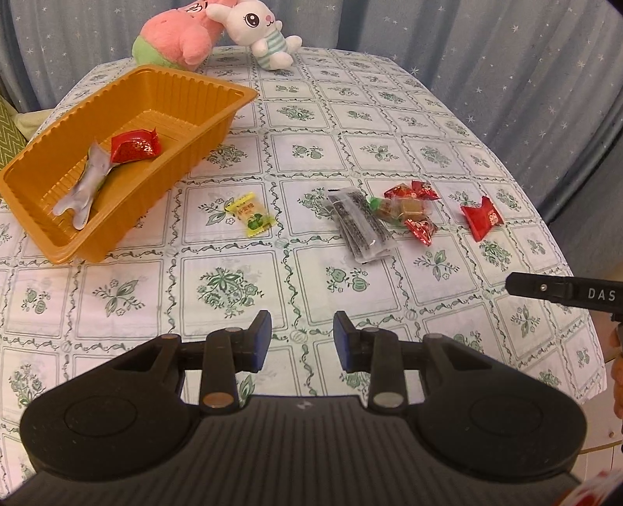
Hit the silver wrapper at (x=83, y=187) from its left side, as seen in the image: would it move toward the picture's middle? yes
If the gripper were lined up over the silver wrapper at (x=83, y=187) but meant to reach the red packet at (x=483, y=217), which way should it shift in the image, left or right? right
Which edge of the photo, left or right, is the orange plastic tray at (x=218, y=83) nearer to? left
With the camera looking straight north, which compass direction, west or east, leads from the white rabbit at (x=261, y=30) toward the red packet at (x=483, y=217)? east
